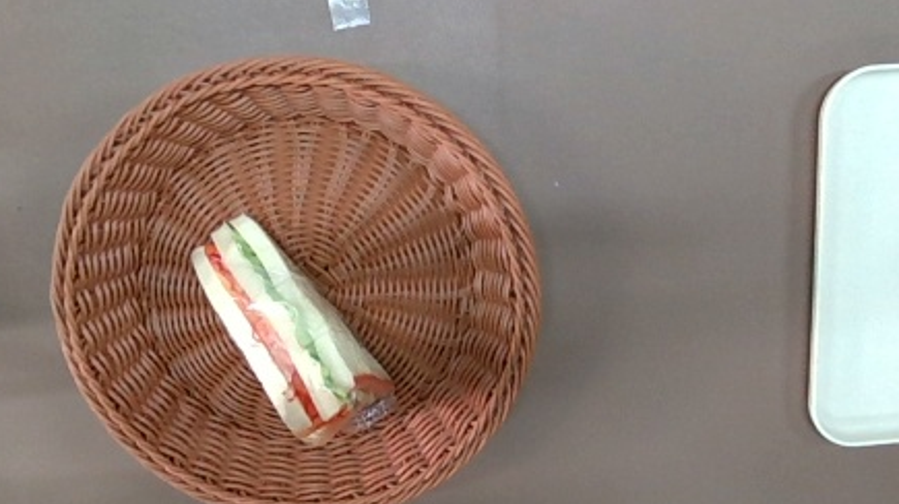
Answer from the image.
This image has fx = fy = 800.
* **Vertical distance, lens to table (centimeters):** 52.9
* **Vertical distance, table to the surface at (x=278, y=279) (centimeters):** 6.8
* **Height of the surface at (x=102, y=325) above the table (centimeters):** 4.0
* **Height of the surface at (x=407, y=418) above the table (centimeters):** 2.1
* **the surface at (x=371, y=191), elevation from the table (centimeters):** 1.7
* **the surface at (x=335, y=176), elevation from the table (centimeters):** 1.6
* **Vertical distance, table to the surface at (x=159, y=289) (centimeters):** 1.5
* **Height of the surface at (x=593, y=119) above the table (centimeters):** 0.0
